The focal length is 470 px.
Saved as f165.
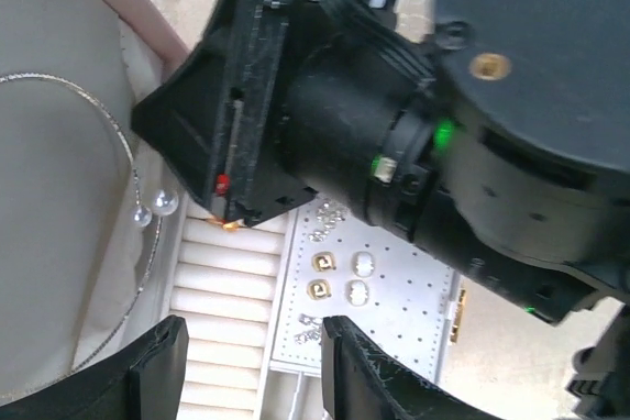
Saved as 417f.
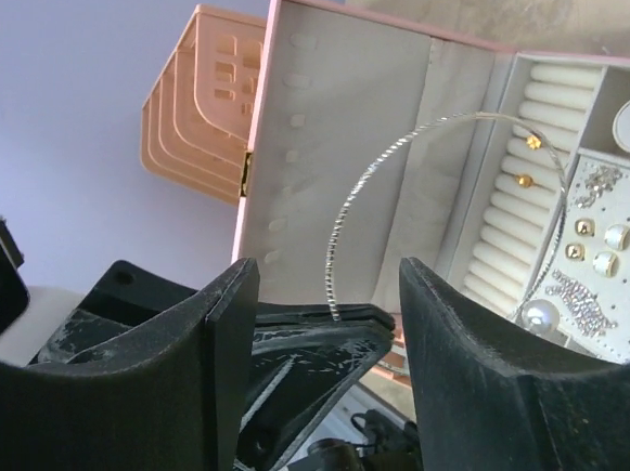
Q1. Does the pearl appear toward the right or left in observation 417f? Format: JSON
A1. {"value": "right"}

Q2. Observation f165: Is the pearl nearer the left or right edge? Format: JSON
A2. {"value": "left"}

